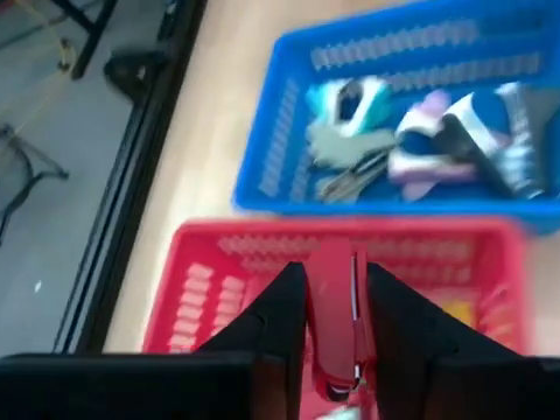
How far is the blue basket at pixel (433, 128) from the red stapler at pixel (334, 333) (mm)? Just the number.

140

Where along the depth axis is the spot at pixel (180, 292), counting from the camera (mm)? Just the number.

189

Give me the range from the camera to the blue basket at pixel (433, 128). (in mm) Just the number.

186

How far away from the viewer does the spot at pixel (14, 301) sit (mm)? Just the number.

1771

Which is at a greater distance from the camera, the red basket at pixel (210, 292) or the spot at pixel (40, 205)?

spot at pixel (40, 205)

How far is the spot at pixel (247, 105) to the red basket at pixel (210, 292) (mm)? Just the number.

157

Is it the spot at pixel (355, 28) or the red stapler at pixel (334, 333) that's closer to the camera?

red stapler at pixel (334, 333)

